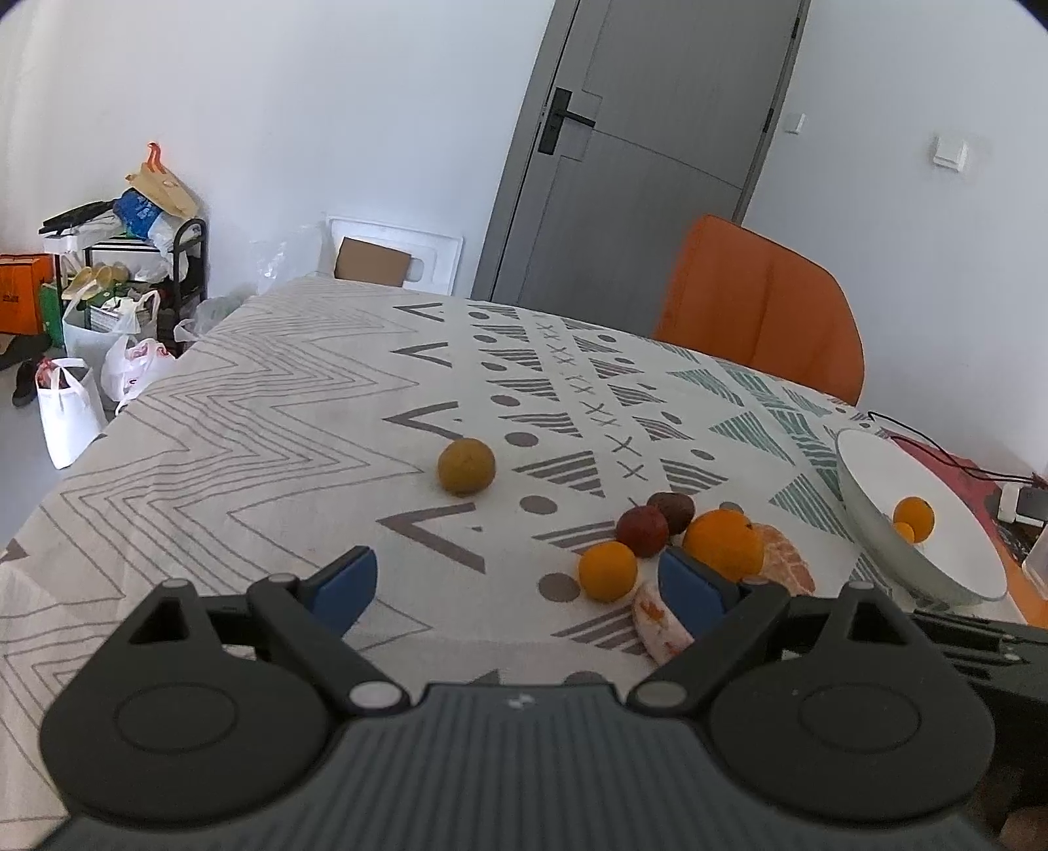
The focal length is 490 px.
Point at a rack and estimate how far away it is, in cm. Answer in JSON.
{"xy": [125, 275], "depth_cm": 114.9}
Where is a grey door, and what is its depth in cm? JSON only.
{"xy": [642, 164], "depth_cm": 142.8}
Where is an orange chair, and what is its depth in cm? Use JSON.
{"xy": [760, 308], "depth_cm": 76.7}
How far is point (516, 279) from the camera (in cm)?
161.4
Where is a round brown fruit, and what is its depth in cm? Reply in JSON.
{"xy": [467, 465], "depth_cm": 21.8}
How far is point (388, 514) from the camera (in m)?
0.199
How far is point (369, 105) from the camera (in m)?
1.219
